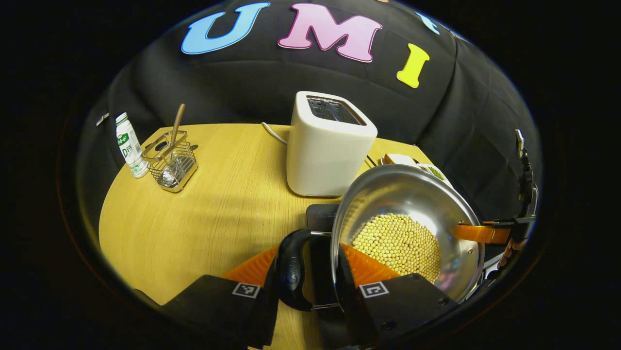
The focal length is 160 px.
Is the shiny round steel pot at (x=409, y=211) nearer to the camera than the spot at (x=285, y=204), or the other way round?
The shiny round steel pot at (x=409, y=211).
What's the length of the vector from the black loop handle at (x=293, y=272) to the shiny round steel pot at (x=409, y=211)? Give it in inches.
8.6 in.
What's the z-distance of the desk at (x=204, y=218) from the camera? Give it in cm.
21.6 cm.
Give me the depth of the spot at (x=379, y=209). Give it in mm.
213 mm.
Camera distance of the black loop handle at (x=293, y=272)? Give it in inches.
3.4 in.
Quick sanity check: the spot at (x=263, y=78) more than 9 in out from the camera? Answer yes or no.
Yes.
